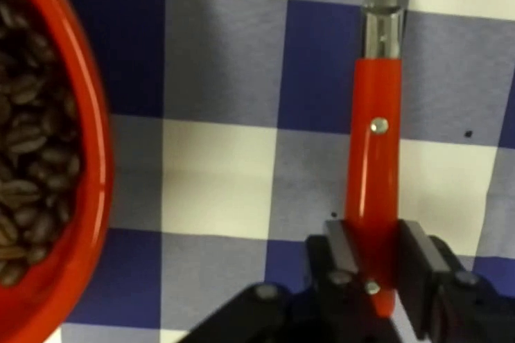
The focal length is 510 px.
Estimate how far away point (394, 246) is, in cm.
16.1
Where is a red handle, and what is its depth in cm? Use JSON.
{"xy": [373, 165], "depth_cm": 15.6}
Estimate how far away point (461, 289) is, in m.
0.12
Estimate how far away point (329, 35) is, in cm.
17.1
